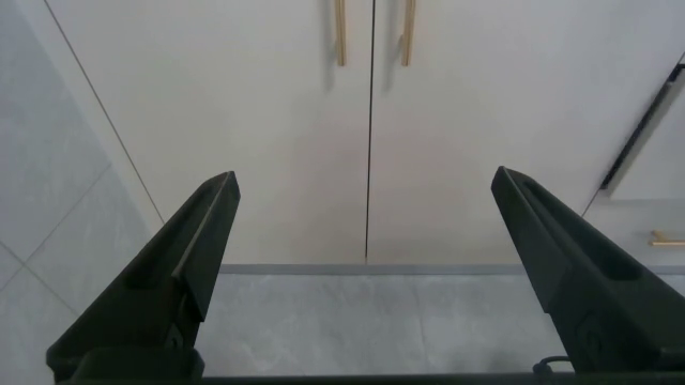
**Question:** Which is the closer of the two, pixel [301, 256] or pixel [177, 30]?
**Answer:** pixel [177, 30]

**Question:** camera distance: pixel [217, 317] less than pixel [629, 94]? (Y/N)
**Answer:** N

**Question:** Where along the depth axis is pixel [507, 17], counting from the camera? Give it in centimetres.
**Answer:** 41.0 cm

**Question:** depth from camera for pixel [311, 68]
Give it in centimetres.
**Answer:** 45.6 cm

